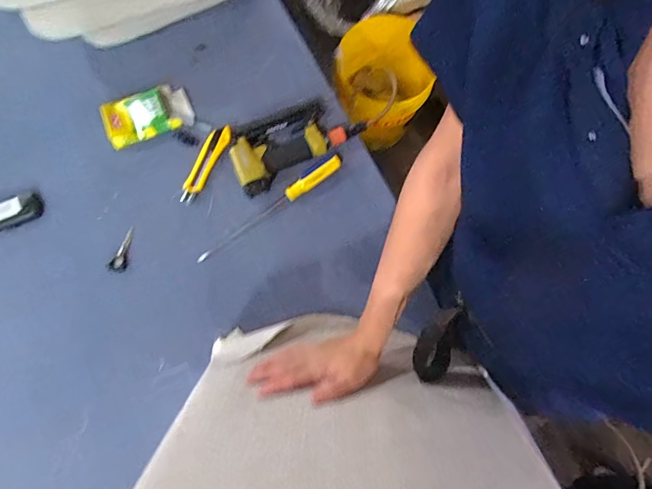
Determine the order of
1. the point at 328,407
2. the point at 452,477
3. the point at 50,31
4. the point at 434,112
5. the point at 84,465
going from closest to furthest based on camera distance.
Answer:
the point at 452,477
the point at 328,407
the point at 84,465
the point at 50,31
the point at 434,112

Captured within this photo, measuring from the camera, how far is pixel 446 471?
1.417 ft

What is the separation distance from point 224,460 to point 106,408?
0.326m

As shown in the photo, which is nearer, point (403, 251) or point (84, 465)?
point (403, 251)

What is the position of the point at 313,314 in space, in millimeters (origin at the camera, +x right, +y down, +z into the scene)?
(-21, 121, 696)

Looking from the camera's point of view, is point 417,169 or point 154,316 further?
point 154,316

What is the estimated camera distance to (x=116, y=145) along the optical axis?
76.7cm

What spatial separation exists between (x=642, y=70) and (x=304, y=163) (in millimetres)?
611

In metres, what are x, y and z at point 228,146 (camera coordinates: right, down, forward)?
(-0.187, -0.188, 0.773)

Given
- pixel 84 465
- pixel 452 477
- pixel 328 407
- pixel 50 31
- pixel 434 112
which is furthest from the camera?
pixel 434 112

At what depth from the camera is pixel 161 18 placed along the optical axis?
2.583 feet

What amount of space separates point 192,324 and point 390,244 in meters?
0.390

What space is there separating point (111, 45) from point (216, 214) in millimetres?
398

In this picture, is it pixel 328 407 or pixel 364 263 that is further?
pixel 364 263

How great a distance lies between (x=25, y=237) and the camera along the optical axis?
73.6 cm

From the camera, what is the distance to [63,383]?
668 mm

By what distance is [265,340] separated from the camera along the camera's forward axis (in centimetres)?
66.8

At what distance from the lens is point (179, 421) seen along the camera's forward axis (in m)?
0.505

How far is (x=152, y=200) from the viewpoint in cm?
75.1

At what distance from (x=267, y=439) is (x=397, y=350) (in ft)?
0.929

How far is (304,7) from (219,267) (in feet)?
4.704

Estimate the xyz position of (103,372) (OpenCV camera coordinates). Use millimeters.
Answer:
(-367, 212, 670)

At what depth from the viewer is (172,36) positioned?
80.1cm
